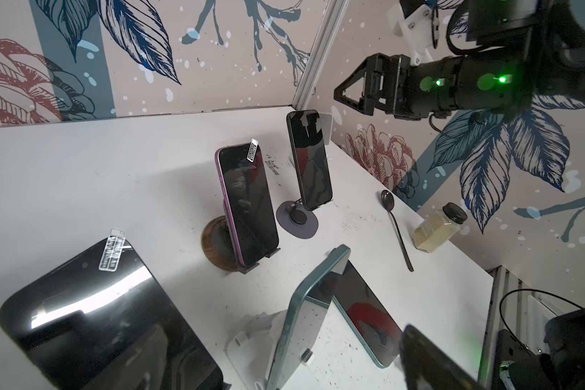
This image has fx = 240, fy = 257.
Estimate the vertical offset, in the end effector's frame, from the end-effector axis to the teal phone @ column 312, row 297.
In the gripper's own frame, the vertical correction needed to align with the teal phone @ column 312, row 297 is 0.042 m down.
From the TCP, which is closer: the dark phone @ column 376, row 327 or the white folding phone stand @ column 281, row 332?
It's the white folding phone stand.
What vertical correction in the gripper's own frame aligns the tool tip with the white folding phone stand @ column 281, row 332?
Shift 0.070 m down.
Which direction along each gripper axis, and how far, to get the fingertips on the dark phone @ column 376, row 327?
Move 0.140 m right, 0.224 m down and 0.169 m forward.
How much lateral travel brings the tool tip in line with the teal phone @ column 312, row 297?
0.023 m right, more or less.
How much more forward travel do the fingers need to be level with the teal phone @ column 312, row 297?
I'd say 0.057 m.
